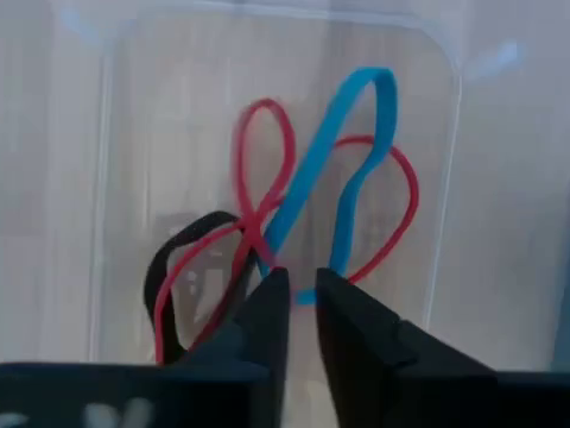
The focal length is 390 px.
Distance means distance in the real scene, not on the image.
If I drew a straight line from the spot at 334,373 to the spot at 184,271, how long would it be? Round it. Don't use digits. six centimetres
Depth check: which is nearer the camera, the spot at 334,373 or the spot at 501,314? the spot at 334,373
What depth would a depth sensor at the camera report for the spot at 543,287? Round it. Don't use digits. fourteen centimetres
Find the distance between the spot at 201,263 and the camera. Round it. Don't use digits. thirteen centimetres
